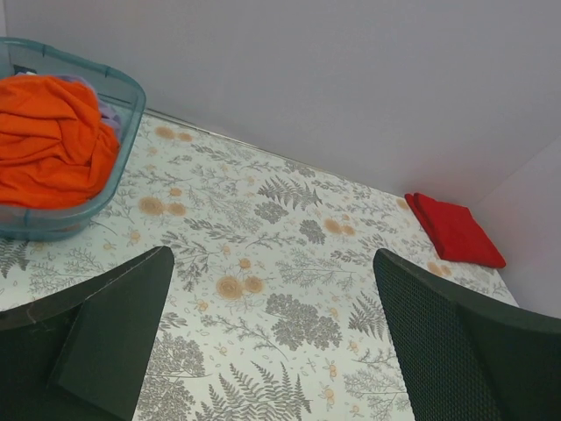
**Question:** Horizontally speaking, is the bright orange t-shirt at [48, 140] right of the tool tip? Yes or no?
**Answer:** No.

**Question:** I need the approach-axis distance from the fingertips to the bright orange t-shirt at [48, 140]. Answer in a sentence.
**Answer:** To be level with the bright orange t-shirt at [48, 140], the gripper must still advance 28.5 centimeters.

